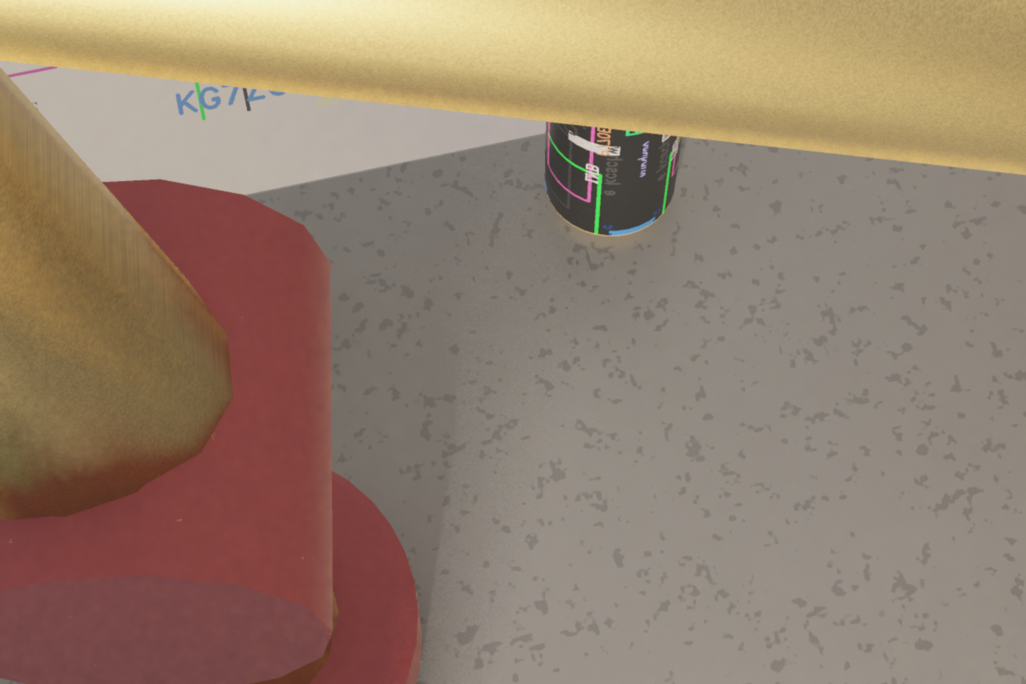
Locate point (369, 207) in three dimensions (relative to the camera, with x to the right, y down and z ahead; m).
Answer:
(-0.059, -0.055, 0.745)

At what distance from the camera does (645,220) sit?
73.0 cm

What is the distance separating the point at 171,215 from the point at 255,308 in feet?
0.106

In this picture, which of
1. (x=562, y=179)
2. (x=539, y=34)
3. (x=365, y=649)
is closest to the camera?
(x=539, y=34)

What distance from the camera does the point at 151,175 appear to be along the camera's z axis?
63.50 inches

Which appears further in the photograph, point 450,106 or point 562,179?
point 562,179

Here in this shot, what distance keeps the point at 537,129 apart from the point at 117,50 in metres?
1.367

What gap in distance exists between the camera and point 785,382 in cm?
70.9

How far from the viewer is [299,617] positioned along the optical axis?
0.463 metres

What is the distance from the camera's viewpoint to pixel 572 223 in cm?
73.4

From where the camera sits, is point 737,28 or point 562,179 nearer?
point 737,28

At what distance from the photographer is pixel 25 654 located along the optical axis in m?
0.479

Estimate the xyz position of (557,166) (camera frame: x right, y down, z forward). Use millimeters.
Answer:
(17, -68, 708)

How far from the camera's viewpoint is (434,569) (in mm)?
676

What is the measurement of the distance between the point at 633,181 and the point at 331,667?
0.216 m

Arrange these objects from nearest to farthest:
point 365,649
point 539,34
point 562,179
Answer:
point 539,34
point 365,649
point 562,179

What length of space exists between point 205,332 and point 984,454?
0.356 m

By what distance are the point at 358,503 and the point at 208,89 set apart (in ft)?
3.497

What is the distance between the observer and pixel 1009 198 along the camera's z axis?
746mm

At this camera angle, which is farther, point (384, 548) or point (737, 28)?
point (384, 548)

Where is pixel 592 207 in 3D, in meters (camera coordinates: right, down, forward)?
(0.031, -0.053, 0.716)

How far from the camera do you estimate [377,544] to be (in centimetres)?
64.3

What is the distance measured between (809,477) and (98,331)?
1.181 feet
